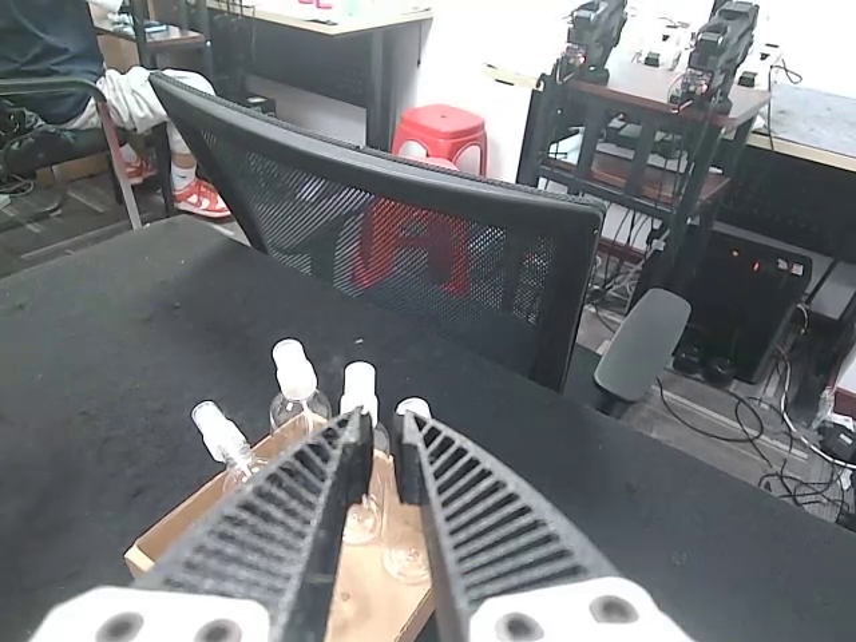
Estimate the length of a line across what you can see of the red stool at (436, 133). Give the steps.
Real size: about 28.2 cm
Edge pixels: (398, 124), (486, 145)
Size in pixels = sqrt((486 - 398)^2 + (145 - 124)^2) = 90 px
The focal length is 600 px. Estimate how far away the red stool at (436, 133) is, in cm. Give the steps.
Distance from the camera = focal length * real size / size in pixels = 600 * 28.2 / 90 = 188.0 cm
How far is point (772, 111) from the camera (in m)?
1.210
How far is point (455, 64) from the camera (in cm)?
193.3
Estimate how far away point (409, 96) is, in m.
2.095
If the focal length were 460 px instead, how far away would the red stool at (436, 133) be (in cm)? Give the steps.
Distance from the camera = focal length * real size / size in pixels = 460 * 28.2 / 90 = 144.1 cm
